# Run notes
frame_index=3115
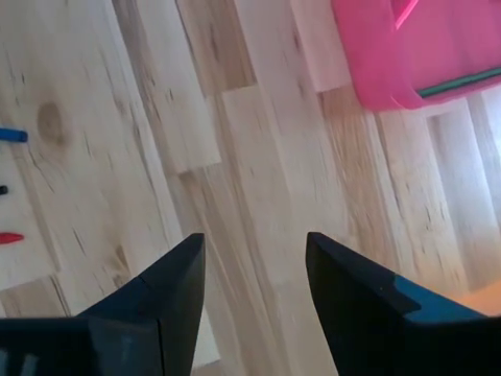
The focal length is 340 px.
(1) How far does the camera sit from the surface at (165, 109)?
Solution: 0.244 m
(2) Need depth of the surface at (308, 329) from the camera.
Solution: 0.274 m
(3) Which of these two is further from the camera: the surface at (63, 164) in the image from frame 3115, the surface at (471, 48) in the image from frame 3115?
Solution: the surface at (471, 48) in the image from frame 3115
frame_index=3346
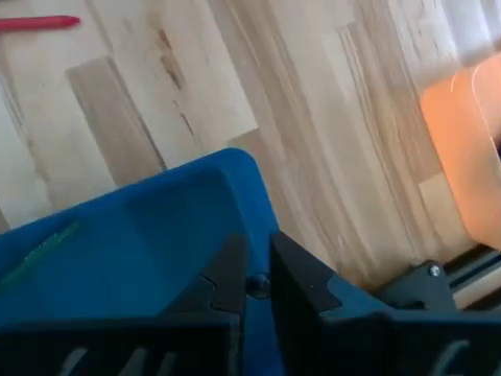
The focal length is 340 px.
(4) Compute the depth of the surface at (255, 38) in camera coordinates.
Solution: 0.298 m
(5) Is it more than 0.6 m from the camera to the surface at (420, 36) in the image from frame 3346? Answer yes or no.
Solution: no
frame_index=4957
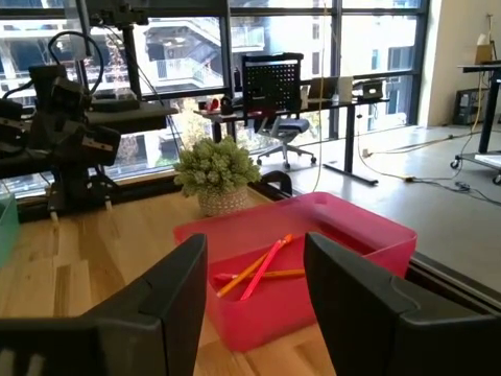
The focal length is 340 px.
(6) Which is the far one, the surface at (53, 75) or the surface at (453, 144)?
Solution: the surface at (453, 144)
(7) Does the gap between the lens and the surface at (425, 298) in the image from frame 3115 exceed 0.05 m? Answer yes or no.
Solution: yes
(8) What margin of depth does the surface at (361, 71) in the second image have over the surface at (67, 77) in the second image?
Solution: 0.070 m
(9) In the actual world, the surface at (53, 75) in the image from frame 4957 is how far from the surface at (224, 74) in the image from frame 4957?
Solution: 3.330 m
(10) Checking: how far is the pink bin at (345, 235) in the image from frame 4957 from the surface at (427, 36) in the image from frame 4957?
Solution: 4.926 m
